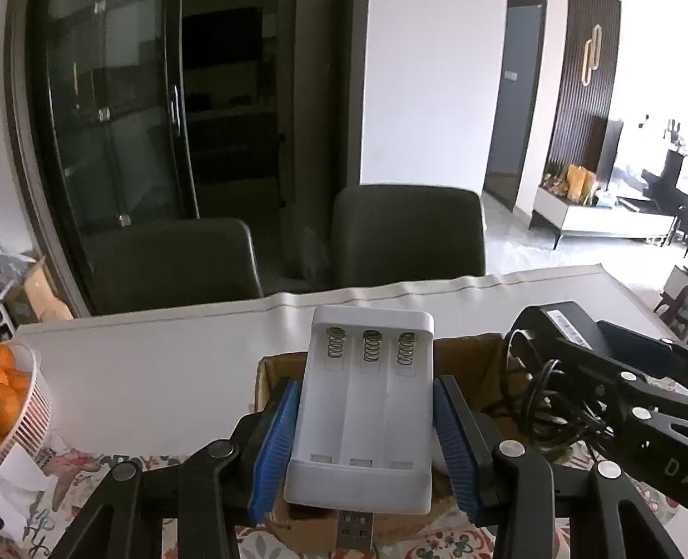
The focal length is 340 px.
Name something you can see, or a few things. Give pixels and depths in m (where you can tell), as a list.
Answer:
- patterned tissue pack [29,510]
- white cloth [145,365]: 0.465 m
- open cardboard box [272,382]
- white three-slot battery charger [365,410]: 0.110 m

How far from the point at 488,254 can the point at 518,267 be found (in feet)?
0.79

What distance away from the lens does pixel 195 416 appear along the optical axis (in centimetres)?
39.7

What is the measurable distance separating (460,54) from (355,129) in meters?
0.56

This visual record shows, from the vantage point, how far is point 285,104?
1378 millimetres

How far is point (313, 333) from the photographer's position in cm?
12.8

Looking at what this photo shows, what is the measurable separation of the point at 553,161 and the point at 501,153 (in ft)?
3.54

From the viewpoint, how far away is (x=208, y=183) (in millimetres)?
3037

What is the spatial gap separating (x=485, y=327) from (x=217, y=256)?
49.9 cm

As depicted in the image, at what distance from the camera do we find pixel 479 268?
2.702 ft

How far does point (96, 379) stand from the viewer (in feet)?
1.41

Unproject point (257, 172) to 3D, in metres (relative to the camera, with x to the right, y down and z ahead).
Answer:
(-0.819, -1.011, 3.060)

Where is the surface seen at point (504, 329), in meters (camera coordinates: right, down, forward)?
(0.276, 0.083, 0.538)

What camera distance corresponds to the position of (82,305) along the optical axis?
1485mm

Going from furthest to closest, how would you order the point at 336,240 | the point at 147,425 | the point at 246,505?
the point at 336,240 > the point at 147,425 > the point at 246,505

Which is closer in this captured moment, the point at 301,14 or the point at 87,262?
the point at 301,14

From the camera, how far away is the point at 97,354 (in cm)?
47.5

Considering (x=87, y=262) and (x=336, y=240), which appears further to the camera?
(x=87, y=262)
